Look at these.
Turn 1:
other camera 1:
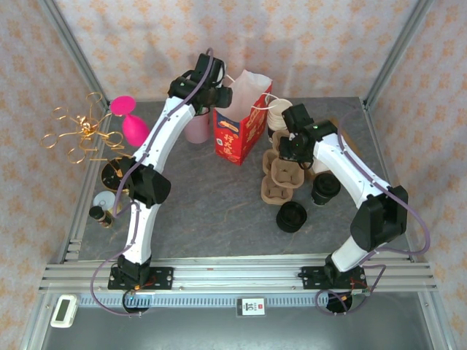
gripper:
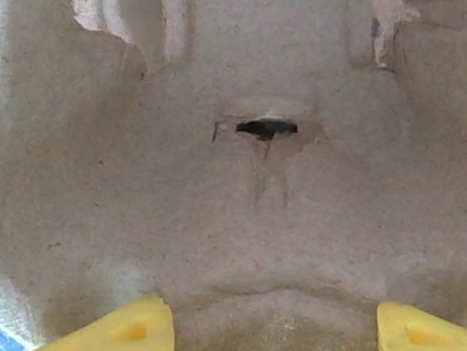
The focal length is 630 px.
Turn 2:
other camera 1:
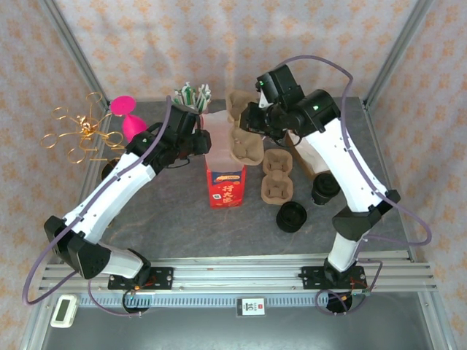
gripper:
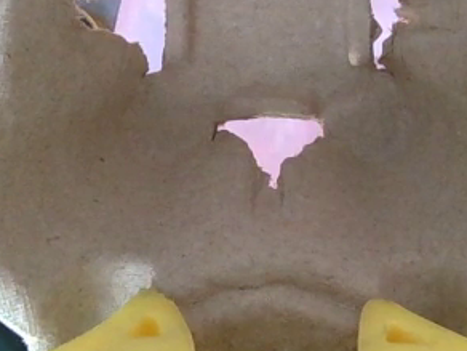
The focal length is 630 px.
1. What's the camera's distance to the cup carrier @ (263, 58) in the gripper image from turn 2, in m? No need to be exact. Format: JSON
{"result_m": 0.13}
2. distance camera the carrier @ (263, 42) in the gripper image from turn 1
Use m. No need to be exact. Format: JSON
{"result_m": 0.15}
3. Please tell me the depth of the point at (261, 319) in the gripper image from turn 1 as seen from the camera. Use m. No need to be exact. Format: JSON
{"result_m": 0.09}
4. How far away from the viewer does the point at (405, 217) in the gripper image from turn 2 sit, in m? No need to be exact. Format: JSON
{"result_m": 0.11}
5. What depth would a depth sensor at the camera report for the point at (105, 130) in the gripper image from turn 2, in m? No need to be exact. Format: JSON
{"result_m": 0.12}
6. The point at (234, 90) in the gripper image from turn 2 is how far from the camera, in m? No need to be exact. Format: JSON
{"result_m": 0.13}
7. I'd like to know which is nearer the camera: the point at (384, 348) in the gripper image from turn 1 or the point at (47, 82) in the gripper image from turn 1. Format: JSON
{"result": "point at (384, 348) in the gripper image from turn 1"}
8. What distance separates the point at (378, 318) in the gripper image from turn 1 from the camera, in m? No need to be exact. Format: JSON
{"result_m": 0.09}
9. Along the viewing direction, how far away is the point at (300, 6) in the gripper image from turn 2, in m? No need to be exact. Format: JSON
{"result_m": 0.12}
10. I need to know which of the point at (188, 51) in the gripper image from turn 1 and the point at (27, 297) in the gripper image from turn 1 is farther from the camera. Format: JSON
{"result": "point at (188, 51) in the gripper image from turn 1"}
